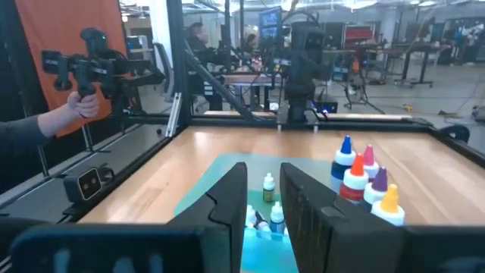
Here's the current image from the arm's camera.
What's the planar correction from the current tool axis to the small bottle at (268, 186) (inches)? Answer: Right 1.2 inches, down 6.0 inches
find the forward offset of the small bottle at (268, 186) from the fingertips along the gripper's pointing direction
Give it in inches. Answer: Roughly 9.3 inches
